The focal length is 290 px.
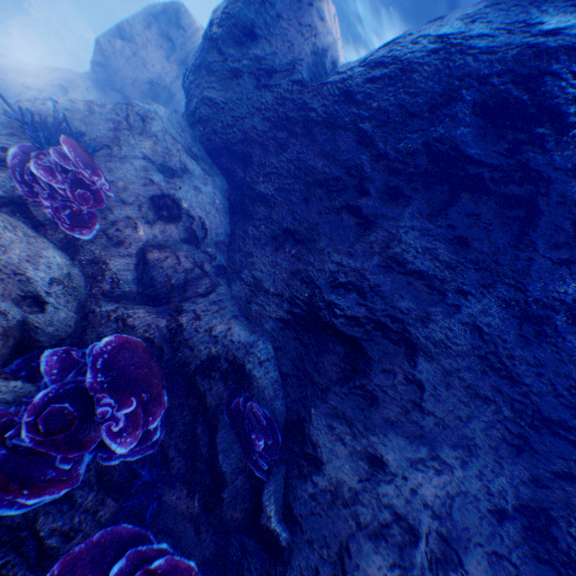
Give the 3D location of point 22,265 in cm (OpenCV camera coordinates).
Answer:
(-253, -21, 275)

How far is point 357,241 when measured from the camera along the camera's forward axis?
14.0 ft

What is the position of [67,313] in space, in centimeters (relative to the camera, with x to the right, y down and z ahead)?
(-239, 28, 313)

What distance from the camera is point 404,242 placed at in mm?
3982

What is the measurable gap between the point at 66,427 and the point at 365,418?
3.21 metres

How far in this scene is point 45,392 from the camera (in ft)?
8.31

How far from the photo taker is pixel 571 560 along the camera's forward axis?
288 cm

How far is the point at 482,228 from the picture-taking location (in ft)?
12.2

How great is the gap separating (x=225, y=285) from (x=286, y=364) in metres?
1.67

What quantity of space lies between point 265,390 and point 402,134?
163 inches

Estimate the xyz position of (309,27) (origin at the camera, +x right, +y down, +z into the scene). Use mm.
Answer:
(386, -4760, 5262)

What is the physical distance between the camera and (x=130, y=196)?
4539 mm

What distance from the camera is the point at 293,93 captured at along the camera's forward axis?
4.87m

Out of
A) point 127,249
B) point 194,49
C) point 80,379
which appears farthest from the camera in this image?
point 194,49

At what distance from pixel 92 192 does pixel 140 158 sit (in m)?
1.53

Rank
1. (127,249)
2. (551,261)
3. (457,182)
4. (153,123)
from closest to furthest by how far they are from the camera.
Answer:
(551,261), (457,182), (127,249), (153,123)

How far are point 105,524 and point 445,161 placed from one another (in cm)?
581

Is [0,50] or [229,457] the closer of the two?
[229,457]

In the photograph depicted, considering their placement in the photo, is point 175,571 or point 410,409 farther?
point 410,409

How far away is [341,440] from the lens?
3623mm

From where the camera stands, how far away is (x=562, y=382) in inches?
134

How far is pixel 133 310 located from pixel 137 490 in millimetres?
2134

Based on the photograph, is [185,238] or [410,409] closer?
[410,409]
